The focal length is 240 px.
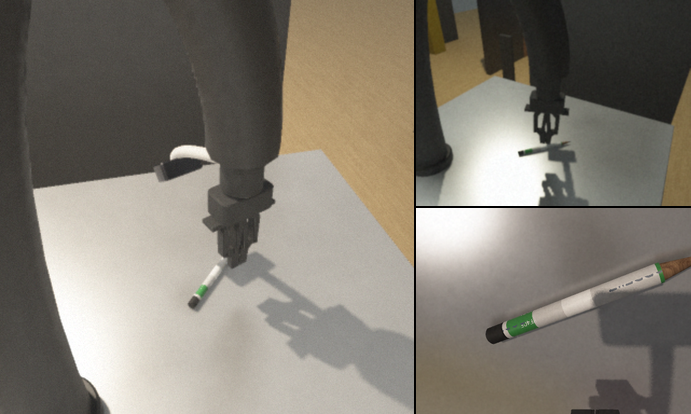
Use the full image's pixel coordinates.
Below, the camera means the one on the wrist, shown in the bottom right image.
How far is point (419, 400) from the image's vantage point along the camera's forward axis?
0.213m

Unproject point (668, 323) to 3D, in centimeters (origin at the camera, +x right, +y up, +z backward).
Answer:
(7.0, -0.8, -14.3)

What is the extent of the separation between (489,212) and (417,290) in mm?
67

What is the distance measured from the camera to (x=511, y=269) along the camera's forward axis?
0.134 m

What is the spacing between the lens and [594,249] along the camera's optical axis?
0.403ft

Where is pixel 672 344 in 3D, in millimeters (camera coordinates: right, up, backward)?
(77, -21, -152)

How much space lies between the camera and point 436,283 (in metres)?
0.144

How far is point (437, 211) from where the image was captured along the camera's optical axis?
0.122 meters

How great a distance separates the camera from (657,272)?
116mm

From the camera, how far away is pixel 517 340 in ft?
0.536

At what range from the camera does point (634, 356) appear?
161 millimetres

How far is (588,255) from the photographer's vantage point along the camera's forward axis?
125 mm

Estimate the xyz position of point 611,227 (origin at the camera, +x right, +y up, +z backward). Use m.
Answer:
(0.028, 0.040, -0.116)
